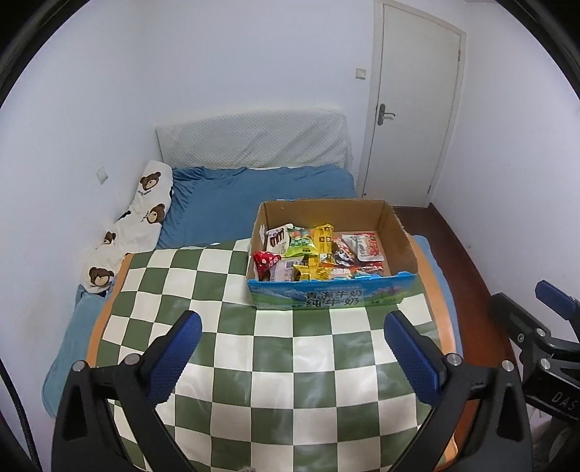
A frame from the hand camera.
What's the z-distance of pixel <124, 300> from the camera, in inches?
17.3 inches
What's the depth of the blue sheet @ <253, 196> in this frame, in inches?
54.4 inches
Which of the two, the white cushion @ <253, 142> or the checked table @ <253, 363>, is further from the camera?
the white cushion
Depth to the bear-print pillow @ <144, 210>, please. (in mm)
1144 millimetres
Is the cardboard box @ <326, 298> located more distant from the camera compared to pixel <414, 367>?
yes
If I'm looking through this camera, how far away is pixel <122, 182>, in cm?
108.4 centimetres
